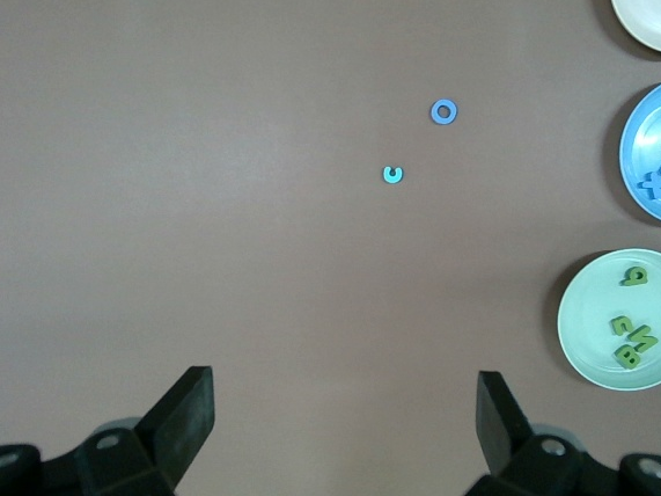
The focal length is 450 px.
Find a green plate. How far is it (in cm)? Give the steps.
Location: (631, 313)
Opposite edges: (630, 249), (630, 389)
Size in the image = 389 − 249 = 140 px
Actual size ≈ 19.7 cm
Depth = focal length × actual size / size in the image = 450 × 19.7 / 140 = 63.3 cm
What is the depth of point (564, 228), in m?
0.620
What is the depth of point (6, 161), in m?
0.628
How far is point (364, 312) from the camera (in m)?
0.638
